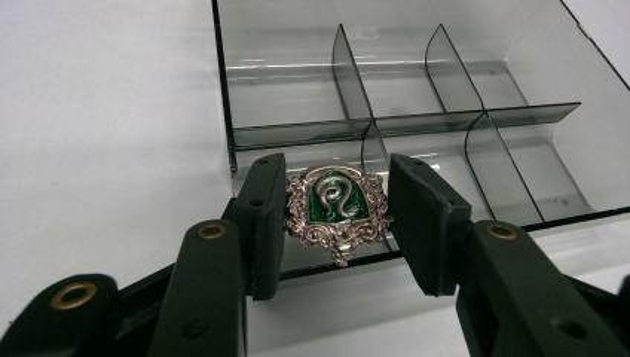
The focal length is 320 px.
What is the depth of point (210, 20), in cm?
18.4
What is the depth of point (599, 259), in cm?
15.8
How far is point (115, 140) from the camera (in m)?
0.143
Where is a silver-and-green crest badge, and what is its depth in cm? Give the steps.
Position in the image: (338, 219)
Edge pixels: (290, 213), (388, 217)
Size in pixels = √((388 - 290)² + (217 - 213)²) = 98 px
Actual size ≈ 3.1 cm
Distance = focal length × actual size / size in pixels = 320 × 3.1 / 98 = 10.1 cm
